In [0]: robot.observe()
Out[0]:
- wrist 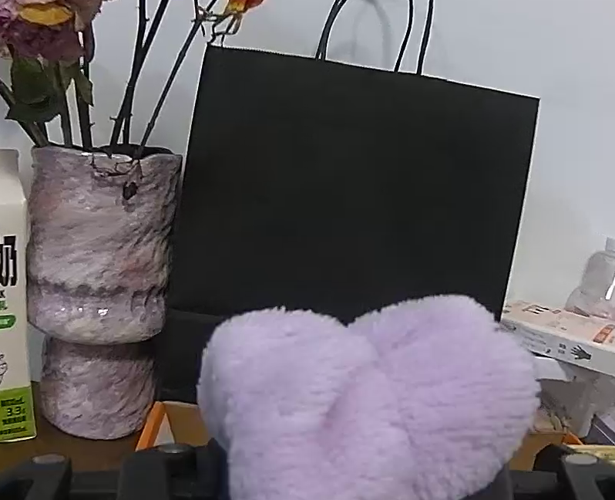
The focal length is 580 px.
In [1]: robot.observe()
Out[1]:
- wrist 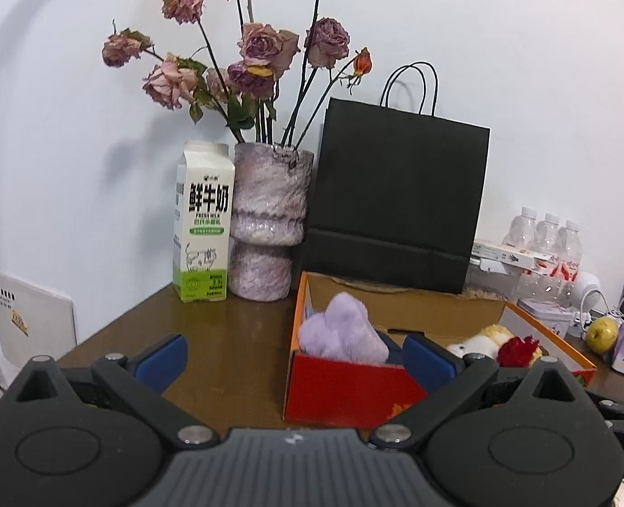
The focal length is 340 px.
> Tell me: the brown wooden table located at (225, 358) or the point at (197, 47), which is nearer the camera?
The brown wooden table located at (225, 358)
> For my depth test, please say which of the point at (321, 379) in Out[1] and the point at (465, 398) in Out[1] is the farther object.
The point at (321, 379) in Out[1]
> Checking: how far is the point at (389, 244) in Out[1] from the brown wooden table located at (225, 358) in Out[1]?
28.1 centimetres
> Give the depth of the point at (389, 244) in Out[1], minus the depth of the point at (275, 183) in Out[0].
7.5 centimetres
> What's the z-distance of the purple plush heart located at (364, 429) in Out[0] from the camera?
7.9 centimetres
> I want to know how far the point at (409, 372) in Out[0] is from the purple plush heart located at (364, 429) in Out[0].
1.3 centimetres
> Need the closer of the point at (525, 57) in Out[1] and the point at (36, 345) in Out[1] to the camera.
The point at (525, 57) in Out[1]
